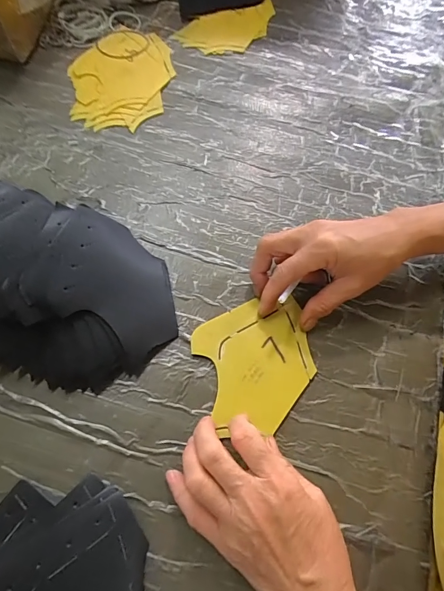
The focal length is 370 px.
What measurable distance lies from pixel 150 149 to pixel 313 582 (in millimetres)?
408

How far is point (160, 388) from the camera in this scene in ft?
1.03

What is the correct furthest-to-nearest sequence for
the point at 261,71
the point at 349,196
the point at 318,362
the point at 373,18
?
the point at 373,18, the point at 261,71, the point at 349,196, the point at 318,362

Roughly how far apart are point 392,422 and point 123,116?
417 mm

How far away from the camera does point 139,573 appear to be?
0.26 meters

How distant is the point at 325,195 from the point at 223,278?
0.15 meters

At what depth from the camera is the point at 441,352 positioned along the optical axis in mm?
332

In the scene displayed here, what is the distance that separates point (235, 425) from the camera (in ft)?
0.86

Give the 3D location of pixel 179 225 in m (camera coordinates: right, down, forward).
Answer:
(-0.044, -0.072, 0.376)

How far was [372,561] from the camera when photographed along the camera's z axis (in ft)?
0.89

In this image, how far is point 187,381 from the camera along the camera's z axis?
31.7cm

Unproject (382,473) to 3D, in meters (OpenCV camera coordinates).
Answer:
(0.127, 0.141, 0.293)

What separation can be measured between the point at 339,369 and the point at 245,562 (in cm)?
16.2

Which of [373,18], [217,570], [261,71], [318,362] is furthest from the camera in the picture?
[373,18]

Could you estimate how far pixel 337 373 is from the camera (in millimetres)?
322

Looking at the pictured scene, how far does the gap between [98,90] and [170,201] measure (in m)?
0.17

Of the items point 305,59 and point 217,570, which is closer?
point 217,570

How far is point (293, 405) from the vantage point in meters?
0.31

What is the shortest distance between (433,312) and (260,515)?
0.24 m

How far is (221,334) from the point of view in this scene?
33.0cm

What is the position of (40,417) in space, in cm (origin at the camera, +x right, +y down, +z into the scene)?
(-14.8, 9.9, 30.0)

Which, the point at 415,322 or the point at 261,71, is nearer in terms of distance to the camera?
the point at 415,322
